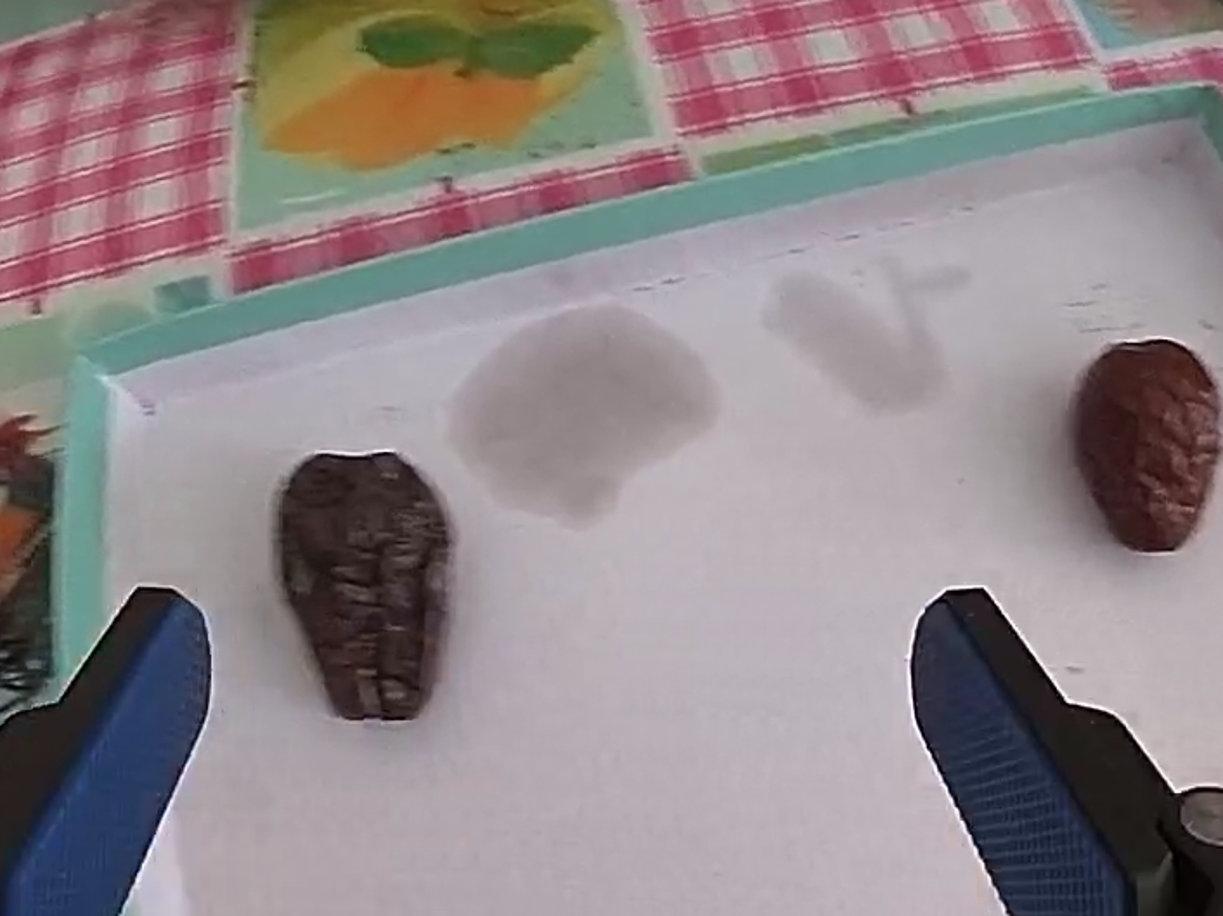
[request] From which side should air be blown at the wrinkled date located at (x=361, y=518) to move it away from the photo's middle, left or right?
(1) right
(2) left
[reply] (1) right
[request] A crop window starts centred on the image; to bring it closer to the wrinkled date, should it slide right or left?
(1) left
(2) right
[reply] (1) left
